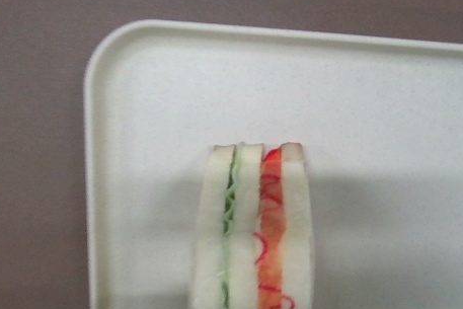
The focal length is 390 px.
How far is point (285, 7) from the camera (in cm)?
19.8
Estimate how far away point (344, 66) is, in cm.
20.3
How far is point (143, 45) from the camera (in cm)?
19.4
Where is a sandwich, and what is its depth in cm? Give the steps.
Pixel: (256, 291)
Edge pixels: (190, 292), (312, 292)
Apparent size = 312 − 190 = 122 px
Actual size ≈ 4.8 cm
Distance from the camera = focal length × actual size / apparent size = 390 × 4.8 / 122 = 15.3 cm
